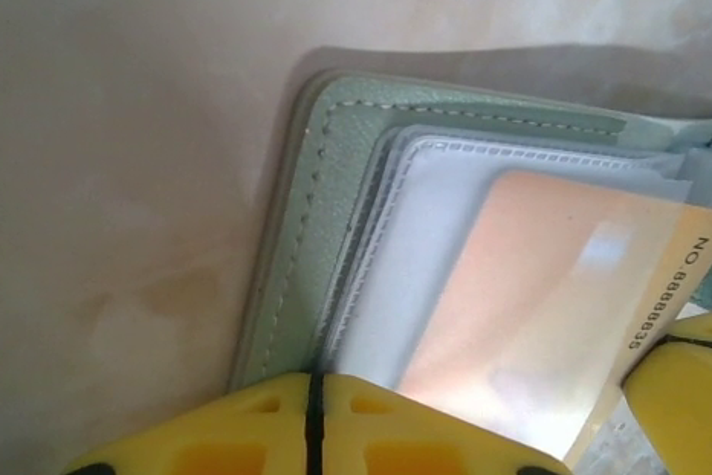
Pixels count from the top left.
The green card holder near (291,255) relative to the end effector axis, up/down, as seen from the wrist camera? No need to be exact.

3 centimeters up

